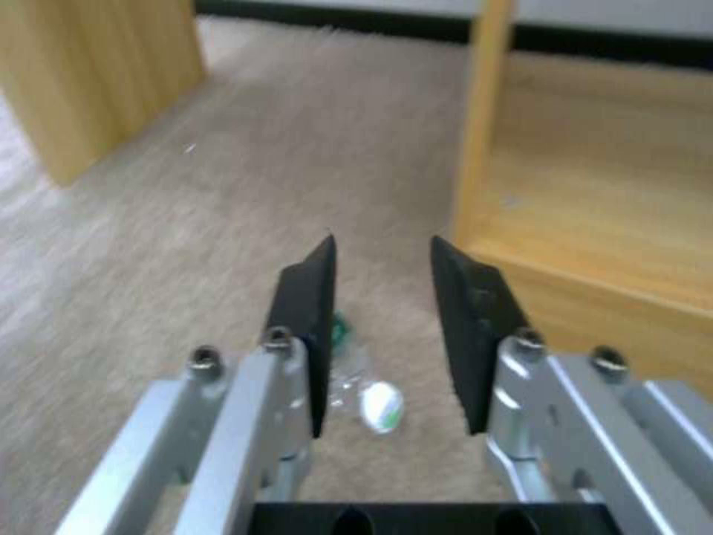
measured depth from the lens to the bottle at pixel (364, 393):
38.0 centimetres
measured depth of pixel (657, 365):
33.8 centimetres
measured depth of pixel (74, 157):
63.7 centimetres
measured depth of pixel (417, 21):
87.8 centimetres
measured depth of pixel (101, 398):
40.2 centimetres
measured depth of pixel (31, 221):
59.0 centimetres
